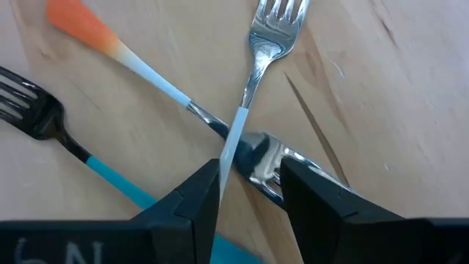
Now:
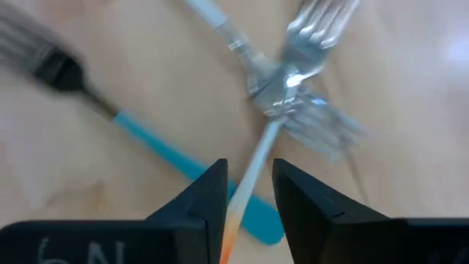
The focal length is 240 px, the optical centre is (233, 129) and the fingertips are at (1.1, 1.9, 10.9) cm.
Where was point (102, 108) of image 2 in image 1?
[76, 152]
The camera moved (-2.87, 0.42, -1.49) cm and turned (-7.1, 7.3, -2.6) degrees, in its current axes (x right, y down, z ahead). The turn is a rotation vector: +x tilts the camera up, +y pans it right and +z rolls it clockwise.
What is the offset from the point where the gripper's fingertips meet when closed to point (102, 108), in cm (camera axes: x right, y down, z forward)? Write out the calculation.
In image 1: (76, 152)
Lens distortion: small
Without the rotation = (76, 152) rotated by (7.1, -7.3, 2.6) degrees = (28, 114)
Disparity in x = 28 - 102 = -74 px
Pixels from centre = 28 - 233 = -205 px
Depth = (focal length * move right - pixels from centre * move ahead) / disparity = (240 * (-2.87) - (-205) * (-1.49)) / (-74) = (-688.8 - 305.45) / (-74) = -994.25 / (-74) = 13.4 cm
Right of the camera = (x - centre x) * depth / focal length = (102 - 233) * 13.4 / 240 = -7.3 cm
Down from the camera = (y - centre y) * depth / focal length = (108 - 129) * 13.4 / 240 = -1.2 cm
From the fingertips = (right, down, depth) - fingertips = (-7.3, -1.2, 13.4) - (1.1, 1.9, 10.9) = (-8.4, -3.1, 2.5) cm
Would closing now pinch that exact spot? no
